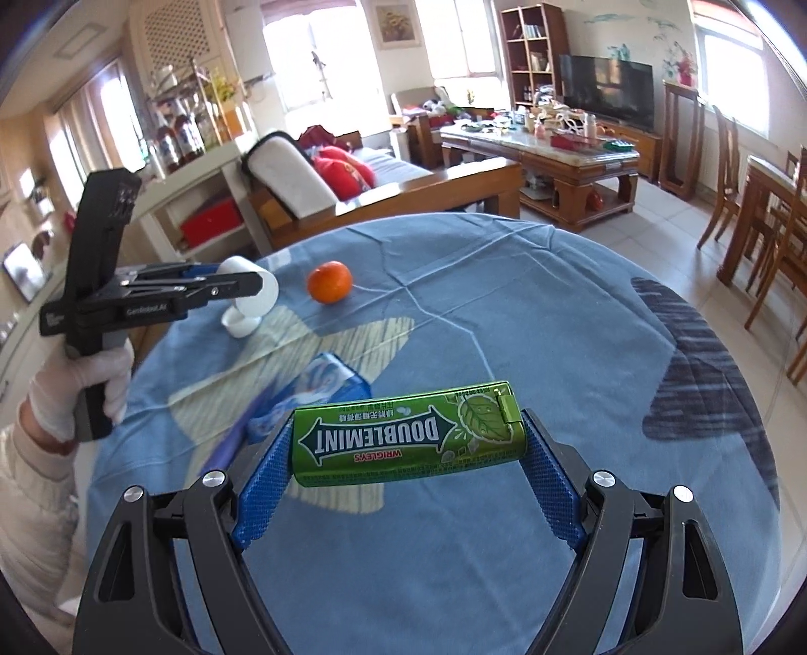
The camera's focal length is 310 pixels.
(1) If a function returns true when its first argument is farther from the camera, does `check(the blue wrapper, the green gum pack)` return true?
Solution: Yes
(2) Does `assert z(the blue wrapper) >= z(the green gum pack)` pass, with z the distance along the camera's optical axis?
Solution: Yes
